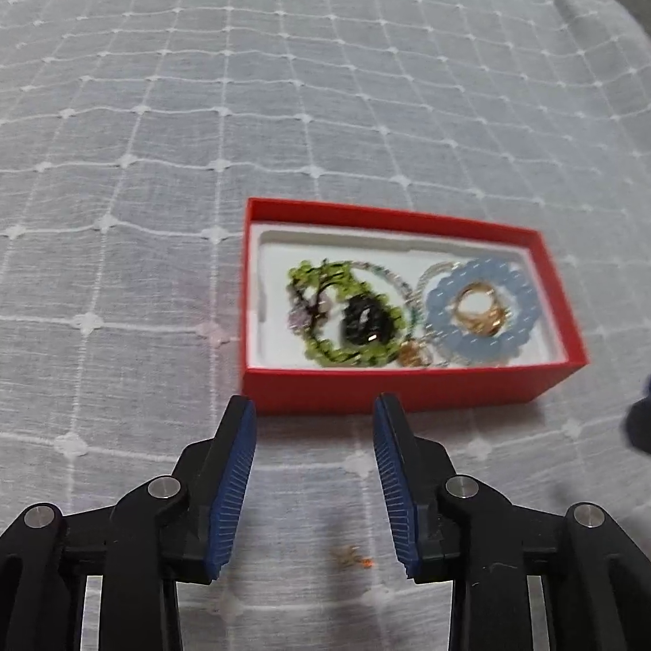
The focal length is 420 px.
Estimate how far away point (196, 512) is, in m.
0.074
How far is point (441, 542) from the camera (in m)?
0.068
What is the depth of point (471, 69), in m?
0.509
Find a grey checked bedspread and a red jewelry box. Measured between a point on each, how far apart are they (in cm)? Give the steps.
Grey checked bedspread: at (77, 107), depth ≈ 32.0 cm
Red jewelry box: at (281, 390), depth ≈ 17.7 cm
Difference in the image plane ≈ 29.8 cm
Depth difference = 32.0 − 17.7 = 14.3 cm
Distance = √(difference in the image plane² + depth difference²) = √(29.8² + 14.3²) = 33.1 cm
